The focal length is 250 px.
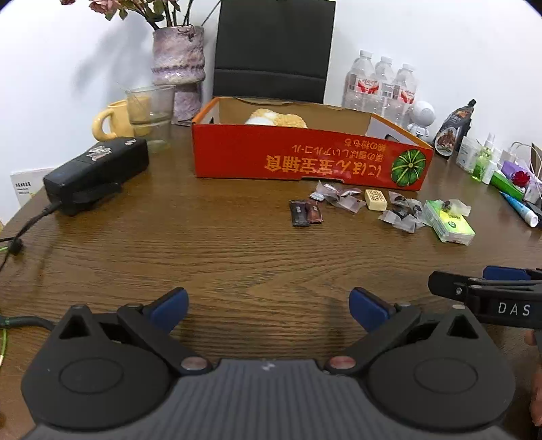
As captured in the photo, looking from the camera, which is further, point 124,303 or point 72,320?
point 124,303

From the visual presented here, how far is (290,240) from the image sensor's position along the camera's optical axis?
8.90 inches

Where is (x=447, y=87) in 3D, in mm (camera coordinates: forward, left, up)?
(570, -574, 455)

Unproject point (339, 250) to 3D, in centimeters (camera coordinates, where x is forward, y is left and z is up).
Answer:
(22.0, -6.2, -2.0)

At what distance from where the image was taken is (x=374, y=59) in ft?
1.81

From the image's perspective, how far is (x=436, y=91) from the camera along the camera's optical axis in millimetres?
586

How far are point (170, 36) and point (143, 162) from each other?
34.9cm

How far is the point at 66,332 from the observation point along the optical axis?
2.45 inches

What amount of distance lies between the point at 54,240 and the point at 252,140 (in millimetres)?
250

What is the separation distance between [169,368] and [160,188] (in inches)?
10.30

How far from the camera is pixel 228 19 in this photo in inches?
16.02

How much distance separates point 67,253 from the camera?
183mm

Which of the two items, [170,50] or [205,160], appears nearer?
[205,160]

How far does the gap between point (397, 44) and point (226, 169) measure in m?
0.65

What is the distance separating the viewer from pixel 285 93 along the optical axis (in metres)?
0.52

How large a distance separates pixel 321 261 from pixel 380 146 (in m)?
0.18

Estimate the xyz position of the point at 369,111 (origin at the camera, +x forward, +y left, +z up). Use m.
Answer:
(0.608, -0.274, 0.322)

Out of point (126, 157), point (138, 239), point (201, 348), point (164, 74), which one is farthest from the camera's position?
point (164, 74)

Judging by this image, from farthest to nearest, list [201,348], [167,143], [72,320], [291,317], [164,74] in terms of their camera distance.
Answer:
1. [164,74]
2. [167,143]
3. [291,317]
4. [201,348]
5. [72,320]

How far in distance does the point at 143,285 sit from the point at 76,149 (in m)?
0.81

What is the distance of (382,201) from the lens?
0.28 metres

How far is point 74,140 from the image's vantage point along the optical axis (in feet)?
2.08
